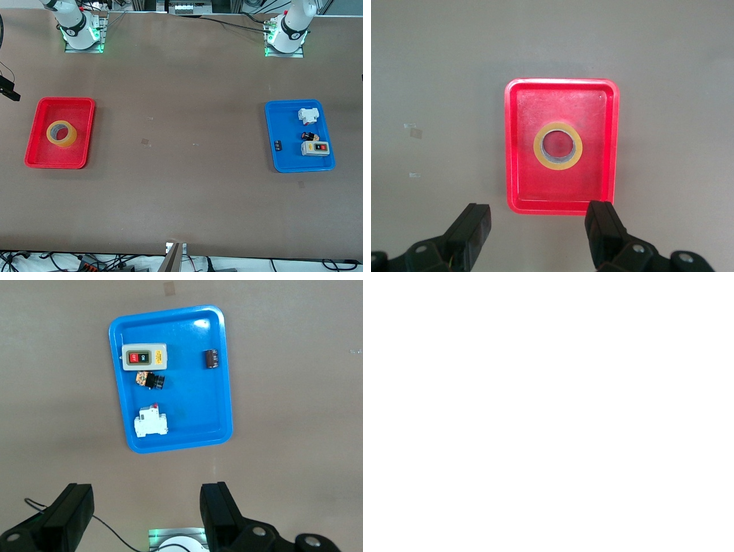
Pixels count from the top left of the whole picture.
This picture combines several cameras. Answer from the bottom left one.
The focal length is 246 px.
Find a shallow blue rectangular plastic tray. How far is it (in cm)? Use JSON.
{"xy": [211, 413], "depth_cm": 62.7}
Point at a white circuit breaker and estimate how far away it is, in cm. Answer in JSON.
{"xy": [151, 423], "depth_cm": 59.4}
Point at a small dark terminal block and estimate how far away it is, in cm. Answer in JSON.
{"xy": [211, 358], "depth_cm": 57.0}
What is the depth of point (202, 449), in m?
0.648
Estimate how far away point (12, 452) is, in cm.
64.8
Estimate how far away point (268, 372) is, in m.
0.603
